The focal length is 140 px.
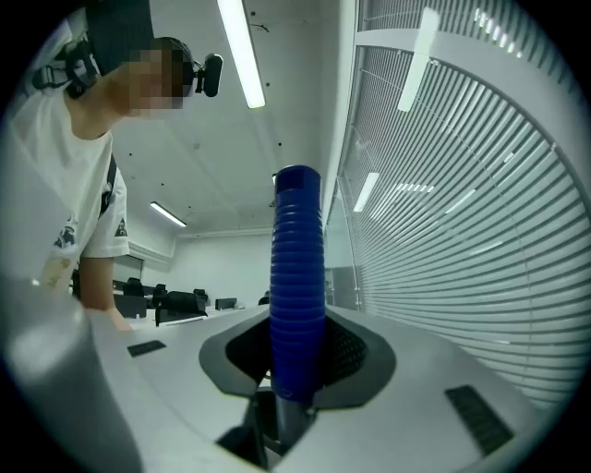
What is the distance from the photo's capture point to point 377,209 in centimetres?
72.1

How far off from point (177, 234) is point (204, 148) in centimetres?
369.4

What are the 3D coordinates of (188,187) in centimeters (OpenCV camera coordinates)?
(-278.9, -125.7, 292.2)

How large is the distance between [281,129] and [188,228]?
4539 millimetres

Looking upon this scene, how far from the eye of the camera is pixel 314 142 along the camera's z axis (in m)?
2.398

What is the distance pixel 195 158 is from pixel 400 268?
11.474ft

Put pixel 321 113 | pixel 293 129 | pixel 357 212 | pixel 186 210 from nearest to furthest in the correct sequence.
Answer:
pixel 357 212, pixel 321 113, pixel 293 129, pixel 186 210

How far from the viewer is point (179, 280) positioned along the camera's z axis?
3728mm

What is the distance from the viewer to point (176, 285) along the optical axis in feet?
12.015

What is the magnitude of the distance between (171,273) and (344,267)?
551.9 cm

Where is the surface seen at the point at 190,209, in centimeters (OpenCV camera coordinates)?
(-337.4, -88.0, 371.2)

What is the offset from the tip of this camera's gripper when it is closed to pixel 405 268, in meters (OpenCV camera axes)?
(0.460, 0.078, 0.390)

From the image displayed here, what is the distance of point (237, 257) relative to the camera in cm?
404.1

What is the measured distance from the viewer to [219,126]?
1811mm

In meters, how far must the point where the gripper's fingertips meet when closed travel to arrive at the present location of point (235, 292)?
4.260

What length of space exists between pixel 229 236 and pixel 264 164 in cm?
264.5

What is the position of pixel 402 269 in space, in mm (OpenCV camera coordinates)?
(455, 141, 522)

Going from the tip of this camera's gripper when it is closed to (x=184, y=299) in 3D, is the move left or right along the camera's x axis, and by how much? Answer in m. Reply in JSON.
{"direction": "left", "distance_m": 1.078}

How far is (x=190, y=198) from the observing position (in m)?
3.275

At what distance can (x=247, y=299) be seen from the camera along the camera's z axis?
3.594 metres

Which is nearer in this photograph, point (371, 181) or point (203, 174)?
point (371, 181)

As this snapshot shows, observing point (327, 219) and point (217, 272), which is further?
point (217, 272)

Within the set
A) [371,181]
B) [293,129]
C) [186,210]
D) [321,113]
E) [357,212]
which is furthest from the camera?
[186,210]

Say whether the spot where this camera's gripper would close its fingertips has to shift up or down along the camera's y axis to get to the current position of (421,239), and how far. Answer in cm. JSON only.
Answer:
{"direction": "up", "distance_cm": 4.4}

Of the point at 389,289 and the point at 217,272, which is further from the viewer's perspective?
the point at 217,272

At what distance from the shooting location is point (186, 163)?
7.494 ft

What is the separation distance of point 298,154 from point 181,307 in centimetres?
308.4
